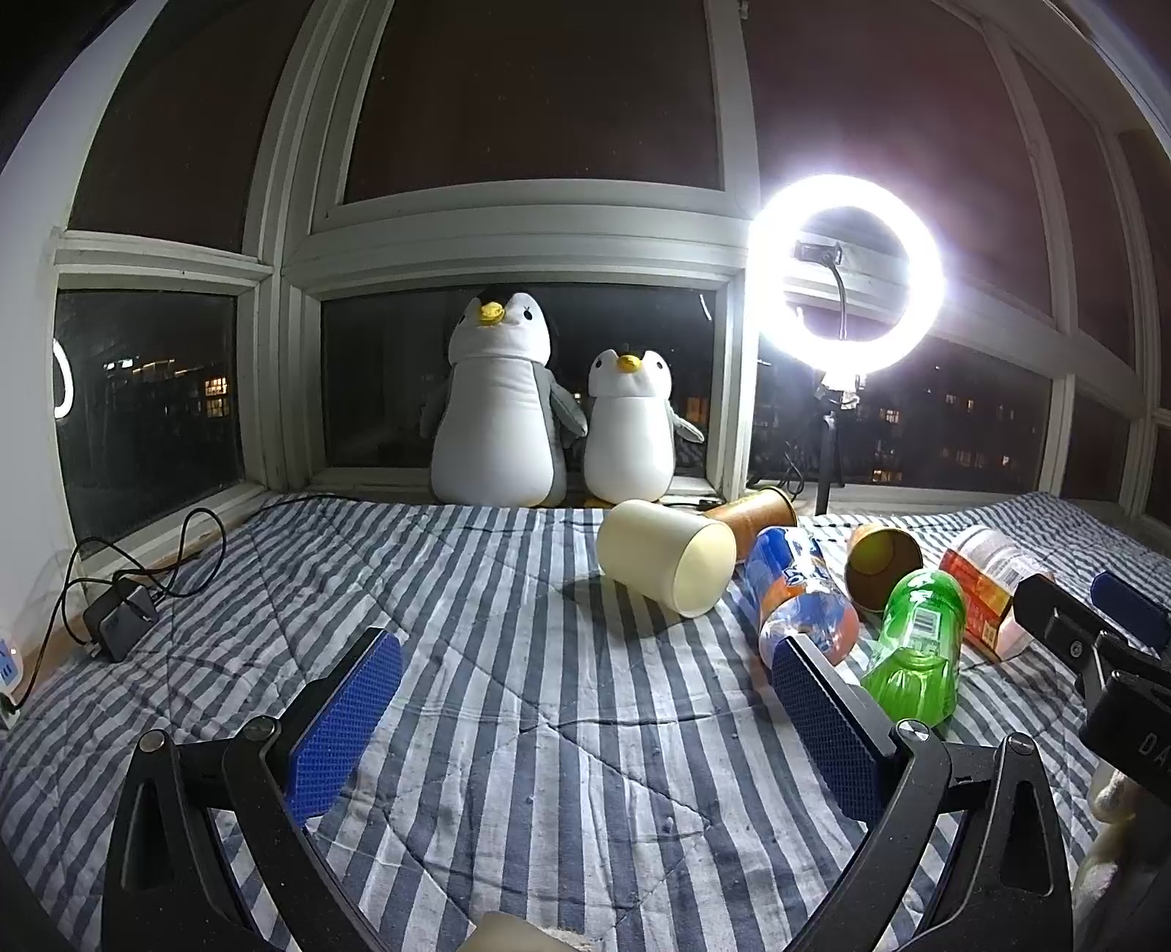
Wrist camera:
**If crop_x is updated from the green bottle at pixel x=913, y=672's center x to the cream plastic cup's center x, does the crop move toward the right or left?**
left

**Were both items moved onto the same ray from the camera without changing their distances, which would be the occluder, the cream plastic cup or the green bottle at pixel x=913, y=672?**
the green bottle

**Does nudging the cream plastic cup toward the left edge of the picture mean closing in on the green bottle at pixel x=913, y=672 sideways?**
no

